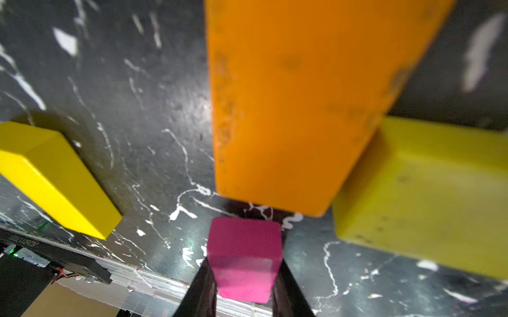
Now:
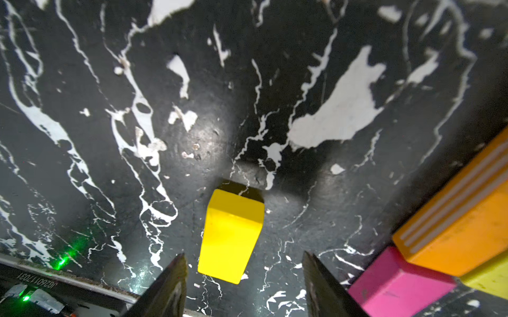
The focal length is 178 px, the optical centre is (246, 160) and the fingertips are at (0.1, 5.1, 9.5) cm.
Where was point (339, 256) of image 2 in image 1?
[199, 201]
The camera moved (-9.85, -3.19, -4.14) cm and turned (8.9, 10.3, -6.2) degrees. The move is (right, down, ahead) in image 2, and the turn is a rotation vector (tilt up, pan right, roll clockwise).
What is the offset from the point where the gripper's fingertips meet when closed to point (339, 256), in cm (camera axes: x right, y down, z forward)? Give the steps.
In image 1: (199, 201)
Lens distortion: small
With the camera's turn undone = (199, 201) rotated by (-8.9, -10.3, 6.2) degrees = (153, 228)
Parallax in x = 153 - 339 = -186 px
Pixels from centre = 153 - 246 = -93 px
Depth = (focal length * move right - pixels from centre * move ahead) / parallax = (178 * (-9.85) - (-93) * (-4.14)) / (-186) = (-1753.3 - 385.02) / (-186) = -2138.32 / (-186) = 11.5 cm
Right of the camera ≈ 6.0 cm
Down from the camera ≈ 5.8 cm
From the fingertips = (right, down, depth) - fingertips = (6.0, 5.8, 11.5) - (0.1, 5.1, 9.5) = (5.9, 0.7, 2.0) cm
Would the fingertips close on that exact spot? no
